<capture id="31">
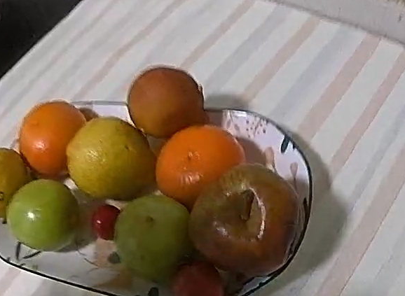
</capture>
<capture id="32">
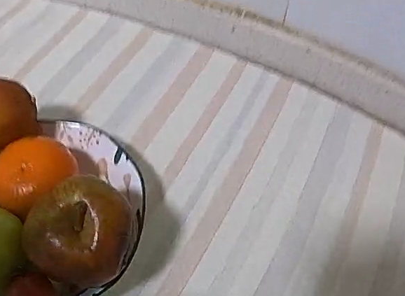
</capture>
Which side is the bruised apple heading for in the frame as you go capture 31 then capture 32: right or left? Left.
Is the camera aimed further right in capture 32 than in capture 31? Yes.
